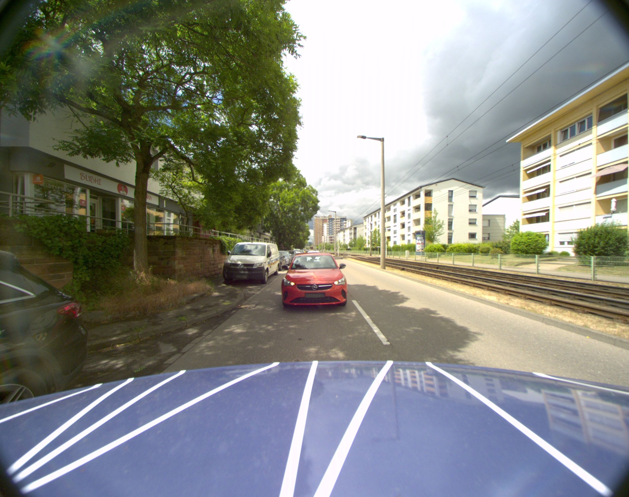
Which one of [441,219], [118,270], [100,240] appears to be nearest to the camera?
[100,240]

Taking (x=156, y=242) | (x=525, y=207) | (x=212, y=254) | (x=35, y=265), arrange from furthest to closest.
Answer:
(x=525, y=207) → (x=212, y=254) → (x=156, y=242) → (x=35, y=265)

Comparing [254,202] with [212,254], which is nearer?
[254,202]

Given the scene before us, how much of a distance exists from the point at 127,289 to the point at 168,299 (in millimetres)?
1142

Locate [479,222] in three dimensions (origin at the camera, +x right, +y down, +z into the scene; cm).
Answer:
(3189, -551, 4291)

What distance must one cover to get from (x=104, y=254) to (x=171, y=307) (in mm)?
2858

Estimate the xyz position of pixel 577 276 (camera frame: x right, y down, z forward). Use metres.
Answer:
(12.62, 1.24, 10.64)

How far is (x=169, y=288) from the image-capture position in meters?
6.59

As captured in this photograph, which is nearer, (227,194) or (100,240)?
(227,194)

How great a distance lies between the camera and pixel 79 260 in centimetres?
456

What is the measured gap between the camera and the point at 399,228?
53.1 m

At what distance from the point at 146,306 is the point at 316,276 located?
12.9 feet

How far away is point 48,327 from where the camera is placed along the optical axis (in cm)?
195

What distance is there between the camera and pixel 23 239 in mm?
3675

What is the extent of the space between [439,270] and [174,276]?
17279 millimetres

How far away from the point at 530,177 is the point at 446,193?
53.4ft

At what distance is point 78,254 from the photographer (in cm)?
441

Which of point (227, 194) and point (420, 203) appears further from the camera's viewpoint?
point (420, 203)

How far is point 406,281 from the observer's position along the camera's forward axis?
10461 millimetres

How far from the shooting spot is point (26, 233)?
145 inches

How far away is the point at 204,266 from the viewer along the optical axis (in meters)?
9.86

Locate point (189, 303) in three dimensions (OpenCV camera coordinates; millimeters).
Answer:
(-3370, 1385, 5879)

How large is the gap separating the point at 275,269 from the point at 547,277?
14968 millimetres
